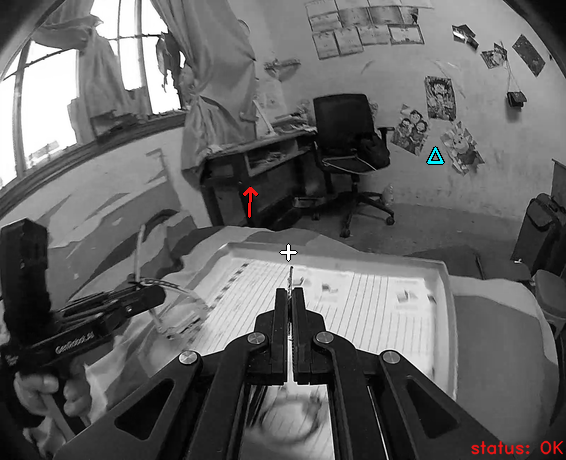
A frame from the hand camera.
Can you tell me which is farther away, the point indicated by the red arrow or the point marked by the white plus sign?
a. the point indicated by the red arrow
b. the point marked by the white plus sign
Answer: a
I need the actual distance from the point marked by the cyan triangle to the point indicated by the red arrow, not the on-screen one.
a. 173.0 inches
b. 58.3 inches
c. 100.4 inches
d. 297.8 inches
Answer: b
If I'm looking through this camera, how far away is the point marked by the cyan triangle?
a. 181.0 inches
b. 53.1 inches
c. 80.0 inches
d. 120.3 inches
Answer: b
